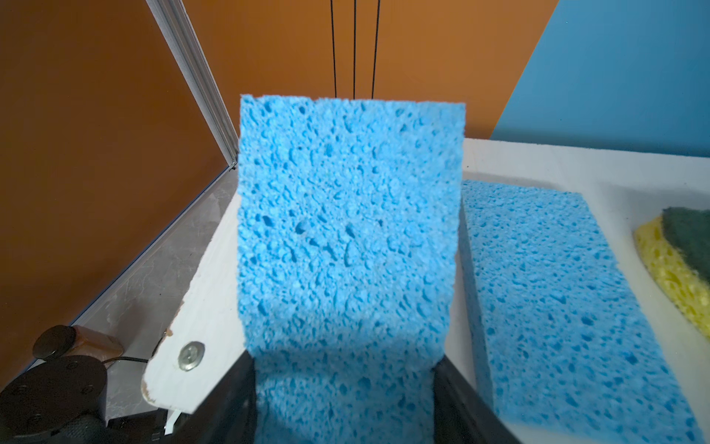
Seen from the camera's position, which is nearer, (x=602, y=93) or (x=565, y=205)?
(x=565, y=205)

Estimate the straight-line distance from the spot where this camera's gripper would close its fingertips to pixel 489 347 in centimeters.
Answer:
6.5

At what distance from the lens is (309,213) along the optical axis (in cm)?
8.2

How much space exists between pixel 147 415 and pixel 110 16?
1.834 ft

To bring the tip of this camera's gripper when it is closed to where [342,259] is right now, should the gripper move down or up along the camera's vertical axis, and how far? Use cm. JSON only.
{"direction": "up", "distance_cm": 3.7}

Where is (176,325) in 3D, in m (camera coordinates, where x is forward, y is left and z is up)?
(0.129, 0.088, -0.053)

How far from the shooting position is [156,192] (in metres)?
0.581

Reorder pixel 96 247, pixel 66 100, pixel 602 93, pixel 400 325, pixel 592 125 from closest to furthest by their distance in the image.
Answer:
pixel 400 325 < pixel 602 93 < pixel 592 125 < pixel 66 100 < pixel 96 247

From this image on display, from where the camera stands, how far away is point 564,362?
105mm

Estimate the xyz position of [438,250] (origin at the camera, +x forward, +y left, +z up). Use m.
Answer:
(0.082, -0.030, -0.011)

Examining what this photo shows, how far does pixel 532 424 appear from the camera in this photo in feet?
0.312

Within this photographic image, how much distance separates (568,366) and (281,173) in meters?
0.137

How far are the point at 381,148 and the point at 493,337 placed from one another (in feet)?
0.310

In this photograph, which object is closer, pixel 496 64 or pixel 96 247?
pixel 496 64

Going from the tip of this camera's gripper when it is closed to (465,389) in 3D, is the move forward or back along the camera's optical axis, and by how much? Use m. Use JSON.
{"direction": "back", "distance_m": 0.023}

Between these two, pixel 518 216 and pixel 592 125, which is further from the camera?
pixel 592 125

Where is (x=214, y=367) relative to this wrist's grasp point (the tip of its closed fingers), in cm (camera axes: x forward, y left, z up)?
(2.4, 6.1, -1.7)

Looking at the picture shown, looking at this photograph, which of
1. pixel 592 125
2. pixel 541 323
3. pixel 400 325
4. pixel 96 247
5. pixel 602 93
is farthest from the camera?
pixel 96 247

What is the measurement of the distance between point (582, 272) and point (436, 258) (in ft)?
0.337

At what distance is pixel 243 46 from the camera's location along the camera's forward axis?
48.1 cm

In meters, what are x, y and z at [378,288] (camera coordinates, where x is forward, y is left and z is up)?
(0.082, -0.011, -0.023)

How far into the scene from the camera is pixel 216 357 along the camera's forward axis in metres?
0.120

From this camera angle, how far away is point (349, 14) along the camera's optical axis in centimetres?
36.3

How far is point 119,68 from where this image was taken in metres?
0.448

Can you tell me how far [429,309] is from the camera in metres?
0.081

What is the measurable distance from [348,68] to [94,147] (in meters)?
0.476

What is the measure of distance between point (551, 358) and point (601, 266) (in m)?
0.060
